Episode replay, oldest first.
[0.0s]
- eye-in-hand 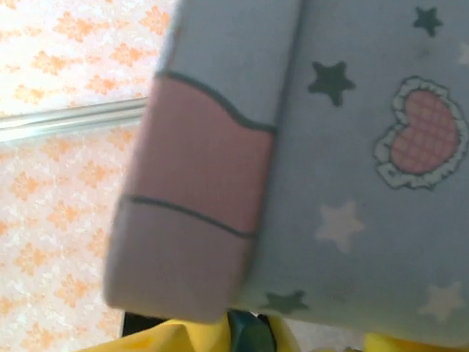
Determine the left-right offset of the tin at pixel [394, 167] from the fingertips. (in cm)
Right: 1.7cm.
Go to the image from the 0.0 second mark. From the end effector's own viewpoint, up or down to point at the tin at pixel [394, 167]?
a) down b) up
b)
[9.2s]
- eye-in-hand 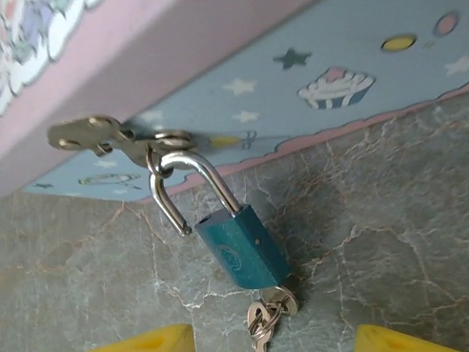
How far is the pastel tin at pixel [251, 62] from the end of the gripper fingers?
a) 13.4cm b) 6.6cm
b)
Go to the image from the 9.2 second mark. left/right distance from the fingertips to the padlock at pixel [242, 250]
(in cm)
Left: 1.0cm.
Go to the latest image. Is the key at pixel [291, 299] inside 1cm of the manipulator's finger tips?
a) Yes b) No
b)
